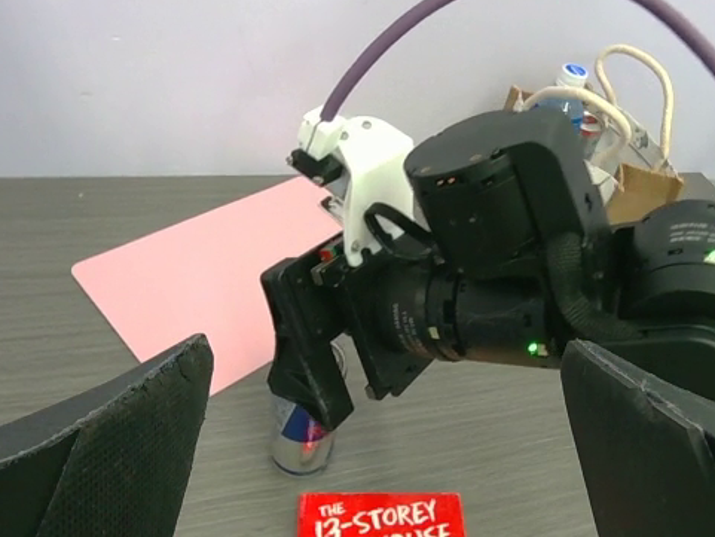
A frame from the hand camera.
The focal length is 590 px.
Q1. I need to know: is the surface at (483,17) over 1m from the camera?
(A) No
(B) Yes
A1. A

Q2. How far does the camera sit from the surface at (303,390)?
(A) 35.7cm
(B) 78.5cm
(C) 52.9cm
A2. A

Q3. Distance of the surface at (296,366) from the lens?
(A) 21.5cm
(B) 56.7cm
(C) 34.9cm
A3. C

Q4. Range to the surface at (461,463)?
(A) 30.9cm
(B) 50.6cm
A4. B

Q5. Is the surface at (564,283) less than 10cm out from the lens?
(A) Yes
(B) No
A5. B

